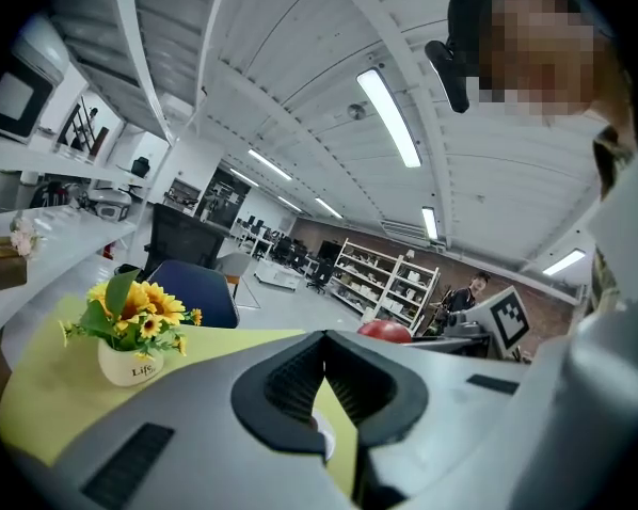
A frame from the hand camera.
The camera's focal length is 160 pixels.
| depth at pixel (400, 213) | 3.8 meters |
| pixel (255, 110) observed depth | 2.2 meters |
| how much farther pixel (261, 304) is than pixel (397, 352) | 2.4 meters |
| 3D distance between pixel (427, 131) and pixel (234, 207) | 5.2 meters |
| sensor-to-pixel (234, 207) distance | 4.7 meters |
